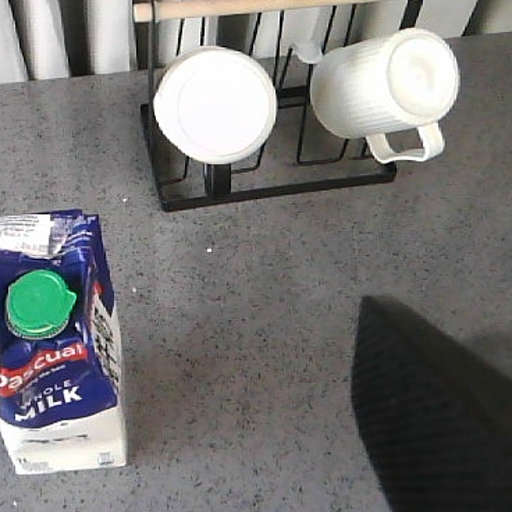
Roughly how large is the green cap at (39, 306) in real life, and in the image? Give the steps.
Physical size ≈ 3.4 cm
Endpoints: (34, 339), (46, 270)
Size in the image = sqrt((46 - 34)^2 + (339 - 270)^2) = 70 px
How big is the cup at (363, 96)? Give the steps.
Physical size ≈ 12.1 cm
Endpoints: (310, 98), (456, 93)
Size in the image = sqrt((456 - 310)^2 + (98 - 93)^2) = 146 px
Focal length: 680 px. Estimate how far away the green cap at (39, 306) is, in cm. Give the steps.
Distance from the camera = focal length * physical size / size in the image = 680 * 3.4 / 70 = 33.0 cm
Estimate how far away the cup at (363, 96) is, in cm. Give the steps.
Distance from the camera = focal length * physical size / size in the image = 680 * 12.1 / 146 = 56.4 cm
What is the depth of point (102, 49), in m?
0.722
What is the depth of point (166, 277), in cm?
57.9
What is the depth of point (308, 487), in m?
0.475
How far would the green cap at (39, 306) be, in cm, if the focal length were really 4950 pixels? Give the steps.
Distance from the camera = focal length * physical size / size in the image = 4950 * 3.4 / 70 = 240.4 cm
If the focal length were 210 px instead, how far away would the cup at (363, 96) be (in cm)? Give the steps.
Distance from the camera = focal length * physical size / size in the image = 210 * 12.1 / 146 = 17.4 cm
